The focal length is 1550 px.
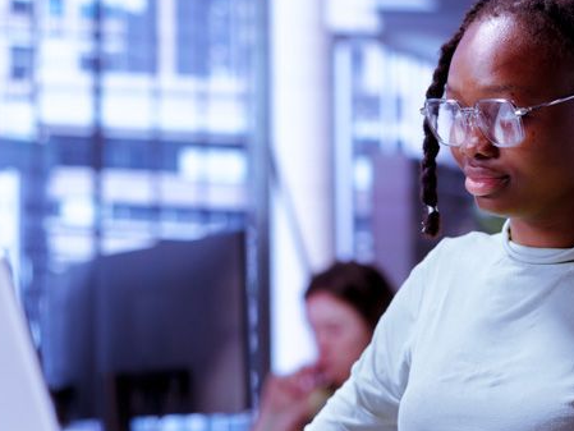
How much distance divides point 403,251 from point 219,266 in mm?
2578

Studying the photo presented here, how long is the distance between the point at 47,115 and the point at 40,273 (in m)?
0.49

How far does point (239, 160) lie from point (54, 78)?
1.22 m

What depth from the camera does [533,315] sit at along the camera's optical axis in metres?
1.63

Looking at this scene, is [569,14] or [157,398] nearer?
[569,14]

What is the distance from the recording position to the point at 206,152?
226 inches

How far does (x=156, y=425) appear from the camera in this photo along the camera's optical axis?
486 centimetres

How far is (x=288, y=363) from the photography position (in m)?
6.12

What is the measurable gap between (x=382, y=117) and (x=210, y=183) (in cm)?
106

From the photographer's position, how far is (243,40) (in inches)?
237

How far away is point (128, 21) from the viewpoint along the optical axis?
523 cm

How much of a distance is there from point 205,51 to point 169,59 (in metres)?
0.31

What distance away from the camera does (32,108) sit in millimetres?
4728

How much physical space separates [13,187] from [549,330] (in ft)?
10.8

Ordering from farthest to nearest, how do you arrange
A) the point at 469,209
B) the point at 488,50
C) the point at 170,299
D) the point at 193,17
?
the point at 193,17, the point at 469,209, the point at 170,299, the point at 488,50

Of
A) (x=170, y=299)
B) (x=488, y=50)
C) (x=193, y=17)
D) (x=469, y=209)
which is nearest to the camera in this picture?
(x=488, y=50)

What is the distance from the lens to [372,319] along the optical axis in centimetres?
380

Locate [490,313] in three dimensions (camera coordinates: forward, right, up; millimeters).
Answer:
(1656, 218, -106)

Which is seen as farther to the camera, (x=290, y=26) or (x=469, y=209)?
(x=290, y=26)

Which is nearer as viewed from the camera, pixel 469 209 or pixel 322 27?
pixel 469 209

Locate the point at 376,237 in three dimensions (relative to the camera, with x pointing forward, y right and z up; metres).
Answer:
(5.93, 0.34, -0.08)

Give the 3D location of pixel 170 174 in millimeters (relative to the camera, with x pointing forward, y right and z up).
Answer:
(5496, -407, 143)

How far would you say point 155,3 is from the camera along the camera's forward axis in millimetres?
5391
